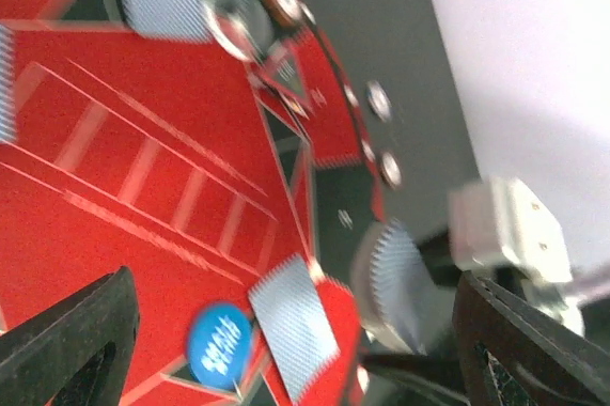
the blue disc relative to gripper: Left by 4.9 cm, down by 14.8 cm, forward by 10.6 cm.
